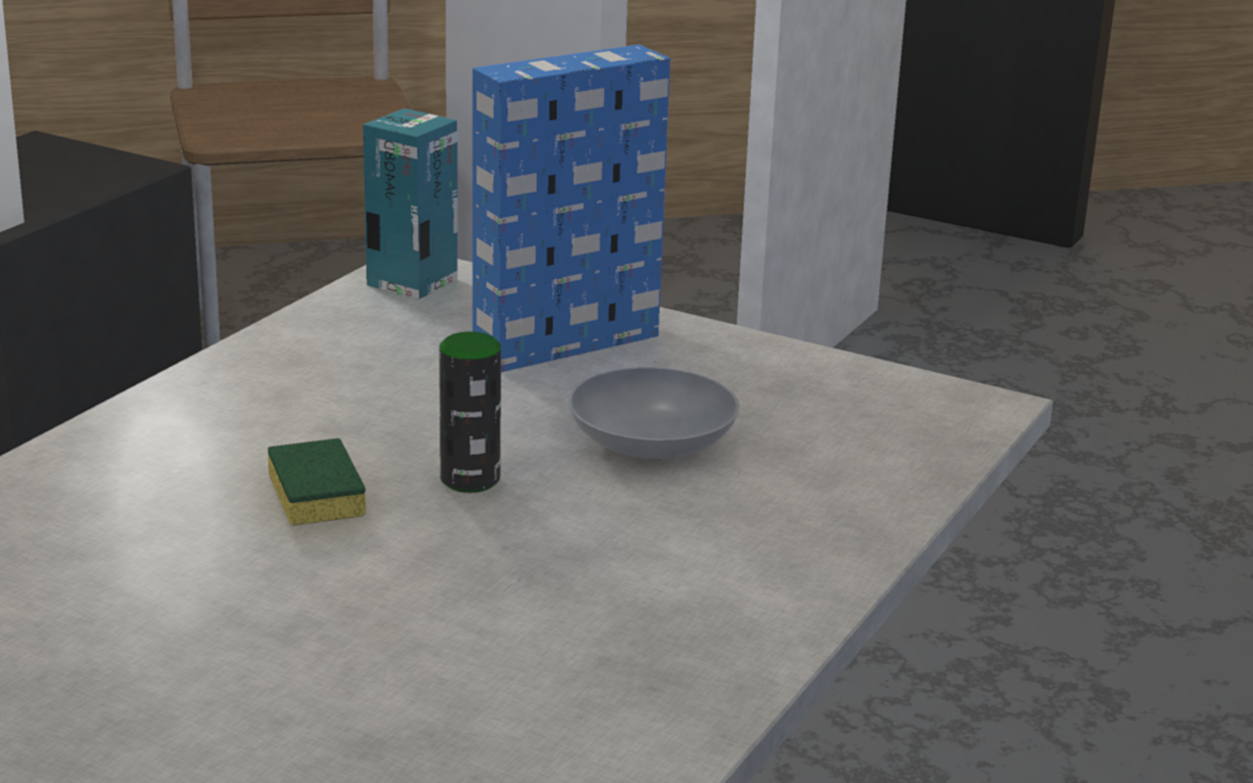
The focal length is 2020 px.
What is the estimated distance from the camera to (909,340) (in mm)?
4049

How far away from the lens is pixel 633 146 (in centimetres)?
197.5

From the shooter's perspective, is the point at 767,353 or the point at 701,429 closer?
the point at 701,429

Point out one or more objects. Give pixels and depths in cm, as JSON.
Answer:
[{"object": "bowl", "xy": [653, 411], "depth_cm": 190.3}]

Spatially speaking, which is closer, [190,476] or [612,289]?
[190,476]

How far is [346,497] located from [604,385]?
30.9 cm

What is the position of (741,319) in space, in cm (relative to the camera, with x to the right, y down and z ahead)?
(20.7, -13.0, 364.0)

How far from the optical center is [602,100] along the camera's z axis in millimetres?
1934

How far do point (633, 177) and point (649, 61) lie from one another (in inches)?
4.59

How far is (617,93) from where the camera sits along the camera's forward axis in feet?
6.366

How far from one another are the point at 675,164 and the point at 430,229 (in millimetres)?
2507

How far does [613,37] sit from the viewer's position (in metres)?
3.760

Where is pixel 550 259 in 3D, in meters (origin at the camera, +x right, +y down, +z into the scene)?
(-0.074, -0.129, 1.971)

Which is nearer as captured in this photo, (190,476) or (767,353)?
(190,476)

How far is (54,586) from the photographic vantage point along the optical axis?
1593mm

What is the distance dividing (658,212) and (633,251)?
0.149ft

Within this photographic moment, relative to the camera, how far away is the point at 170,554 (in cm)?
164.5

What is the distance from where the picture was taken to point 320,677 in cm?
148.7
